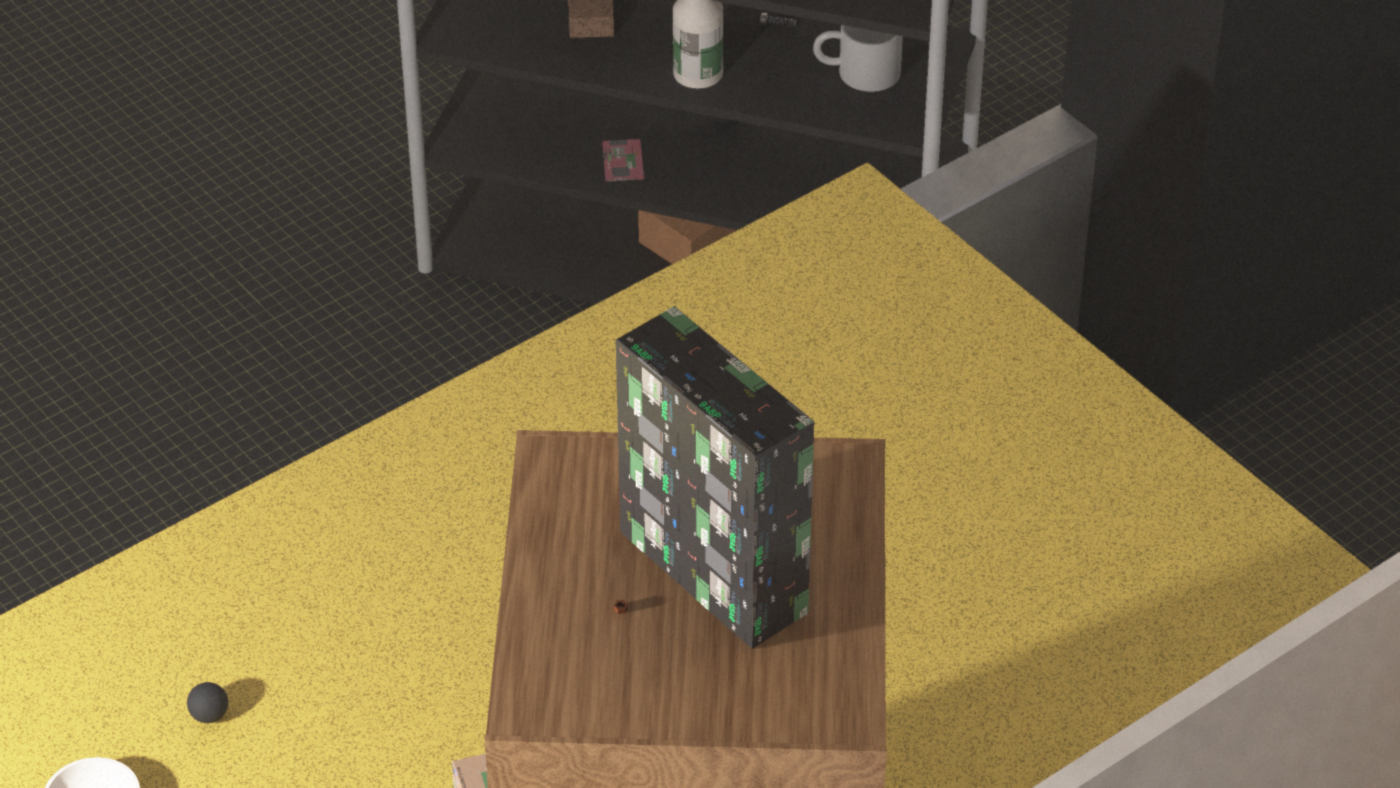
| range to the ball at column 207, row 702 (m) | 3.28 |
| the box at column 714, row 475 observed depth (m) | 2.56 |
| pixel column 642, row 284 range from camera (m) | 3.74 |
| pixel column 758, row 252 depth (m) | 3.78 |
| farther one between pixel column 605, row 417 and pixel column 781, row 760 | pixel column 605, row 417 |
